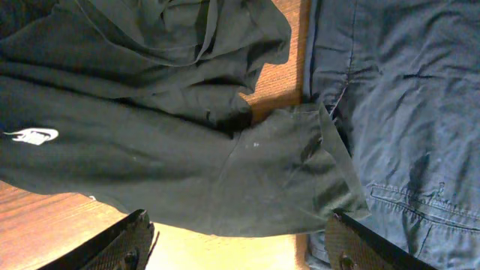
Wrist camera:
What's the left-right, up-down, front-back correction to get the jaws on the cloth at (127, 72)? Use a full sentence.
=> From the current fingertip position, the cloth at (127, 72) is reached by moving 13.0 cm left, 1.9 cm up and 21.6 cm forward.
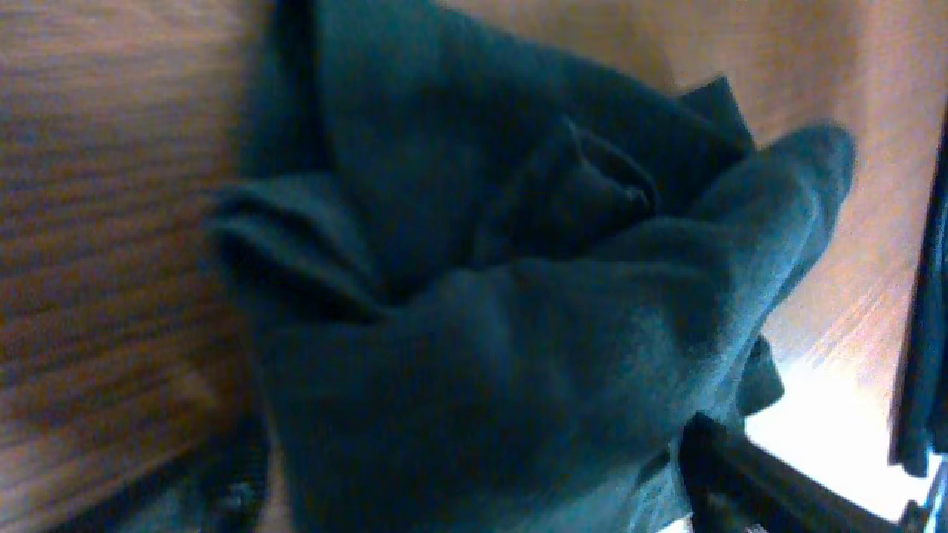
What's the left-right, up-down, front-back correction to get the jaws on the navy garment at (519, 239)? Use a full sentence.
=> From the current fingertip position, the navy garment at (519, 239) is reached by moving 1.2 cm right, 2.5 cm up and 4.3 cm forward.
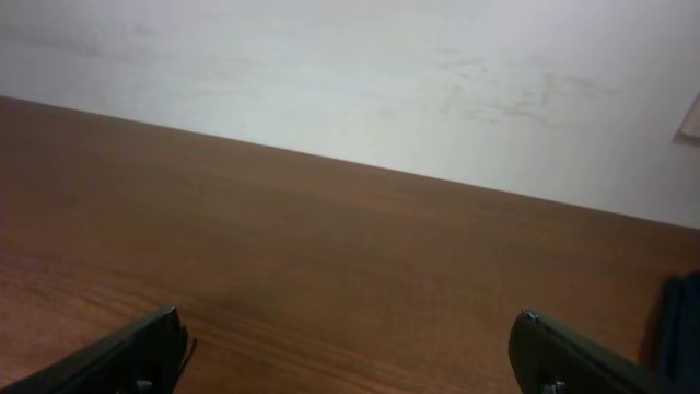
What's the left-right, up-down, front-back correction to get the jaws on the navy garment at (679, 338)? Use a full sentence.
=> From the current fingertip position, the navy garment at (679, 338) is reached by moving 30.9 cm right, 18.6 cm down and 17.4 cm forward.
